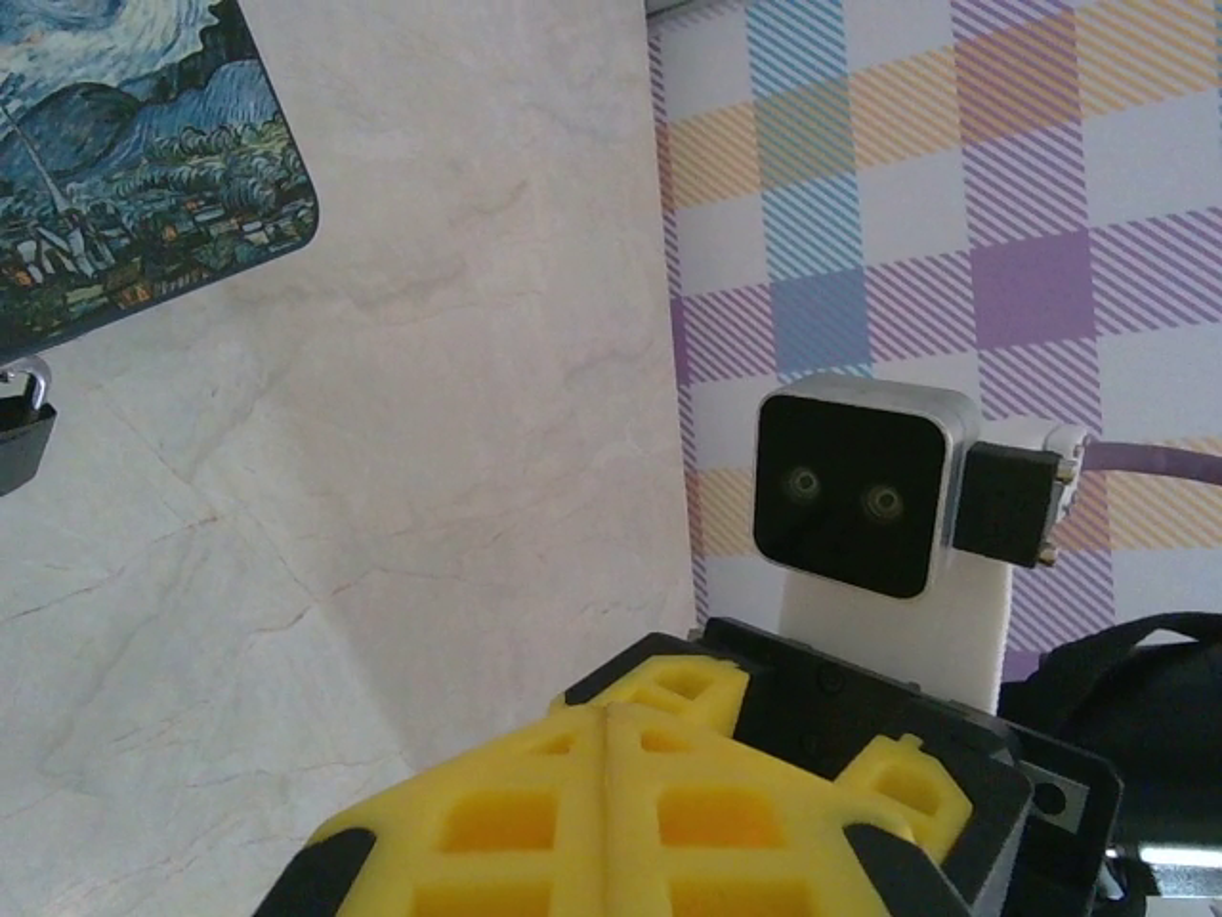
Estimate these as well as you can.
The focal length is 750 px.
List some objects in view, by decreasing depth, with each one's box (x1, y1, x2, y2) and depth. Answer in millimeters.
checkered cloth: [651, 0, 1222, 671], 627 mm
starry night painting mat: [0, 0, 317, 365], 173 mm

